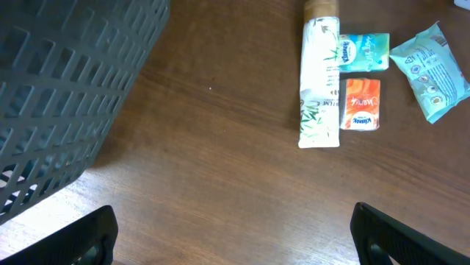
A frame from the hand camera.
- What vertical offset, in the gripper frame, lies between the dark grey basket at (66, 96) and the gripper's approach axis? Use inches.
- 0.2 in up
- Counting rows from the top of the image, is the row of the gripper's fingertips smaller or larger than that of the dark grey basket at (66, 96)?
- larger
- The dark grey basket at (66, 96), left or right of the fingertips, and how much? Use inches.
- 6.3 in to the left
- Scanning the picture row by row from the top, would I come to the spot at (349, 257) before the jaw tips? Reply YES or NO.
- NO
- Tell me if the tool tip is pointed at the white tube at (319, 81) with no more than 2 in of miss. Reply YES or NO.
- NO
